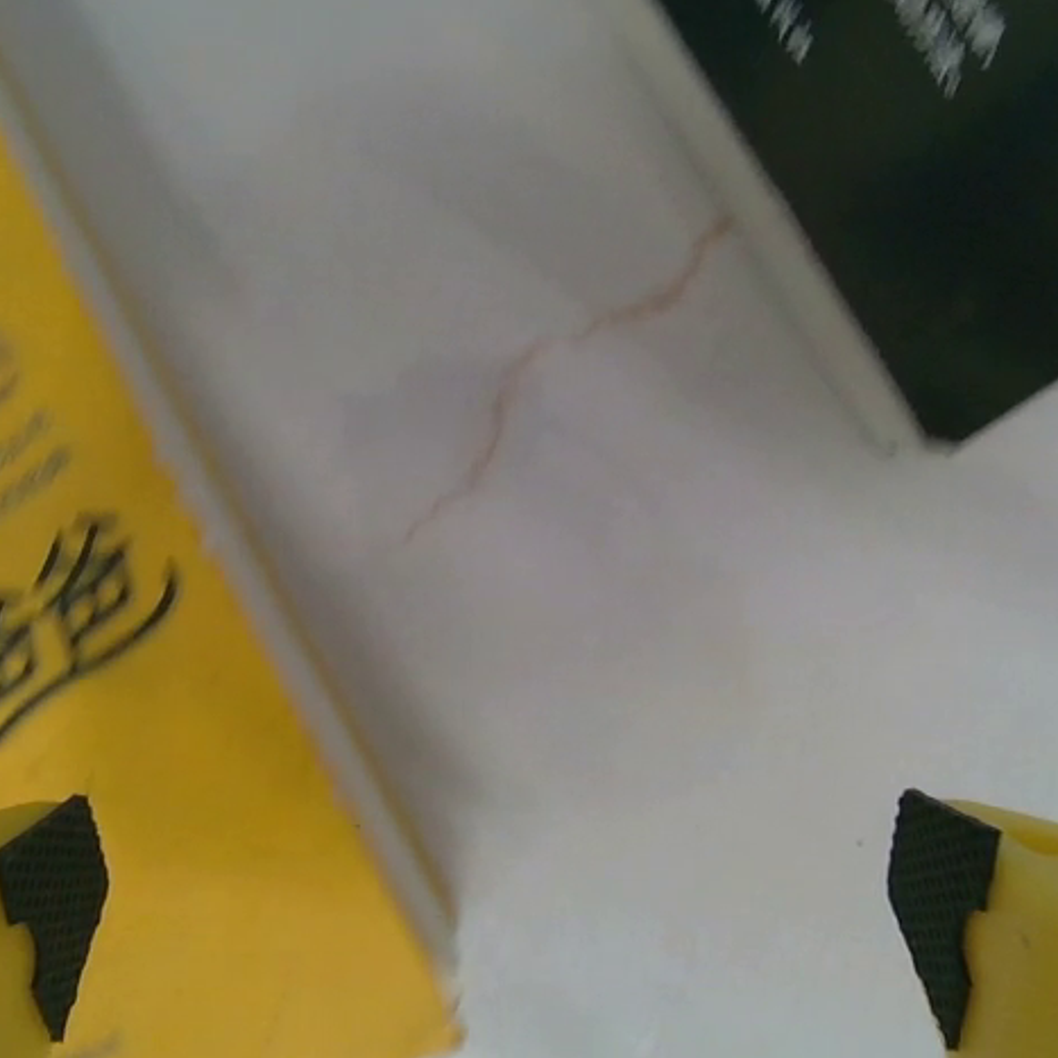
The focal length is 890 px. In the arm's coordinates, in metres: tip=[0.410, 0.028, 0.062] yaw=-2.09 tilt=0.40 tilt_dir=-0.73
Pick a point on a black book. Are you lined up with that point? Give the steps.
Black book: at (977, 155)
Spot straight below the gripper: (470, 730)
Offset right in the picture ≈ 0.067 m
Offset up in the picture ≈ 0.080 m
Picture right, in the arm's axes = (cos(yaw), sin(yaw)) = (cos(-2.09), sin(-2.09)) = (-0.496, -0.868)
Picture up, in the arm's axes = (-sin(yaw), cos(yaw)) = (0.868, -0.496)
Move = offset right · picture right + offset up · picture up = 0.067 · (-0.496, -0.868) + 0.080 · (0.868, -0.496) = (0.036, -0.098) m
Target = tip + move = (0.410, 0.028) + (0.036, -0.098) = (0.446, -0.070) m
Distance to move = √(0.036² + (-0.098)²) = 0.104 m
Lined up (within 0.02 m)? 0.104 ≥ 0.02, so no
